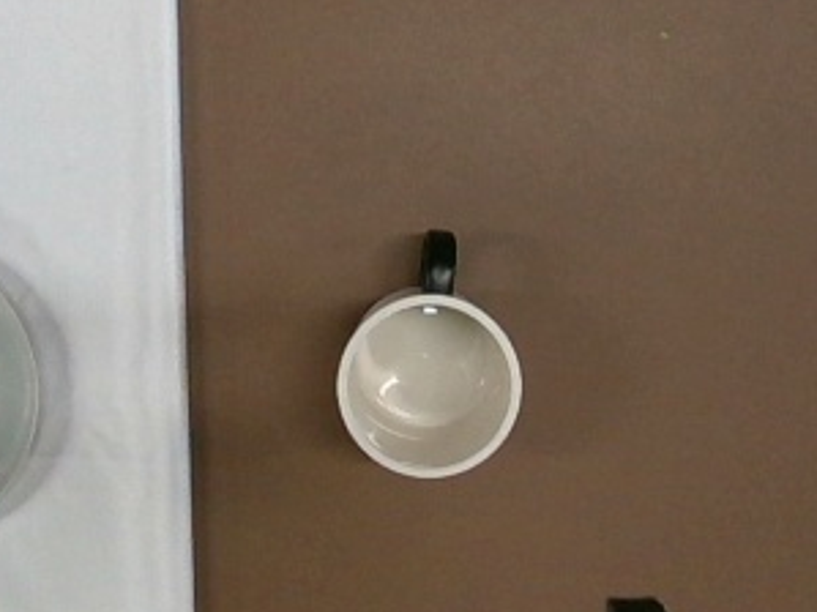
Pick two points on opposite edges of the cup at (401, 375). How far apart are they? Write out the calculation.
True size ≈ 10.0 cm
Edge pixels: (342, 408), (496, 325)
Size in the image = √((496 − 342)² + (408 − 325)²) = 175 px
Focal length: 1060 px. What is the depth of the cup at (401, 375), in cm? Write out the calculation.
Distance = focal length × true size ÷ size in the image = 1060 × 10.0 ÷ 175 = 60.6 cm
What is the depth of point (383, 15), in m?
0.619
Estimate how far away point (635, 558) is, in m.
0.632
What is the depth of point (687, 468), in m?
0.628
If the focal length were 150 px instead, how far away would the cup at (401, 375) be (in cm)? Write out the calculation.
Distance = focal length × true size ÷ size in the image = 150 × 10.0 ÷ 175 = 8.6 cm
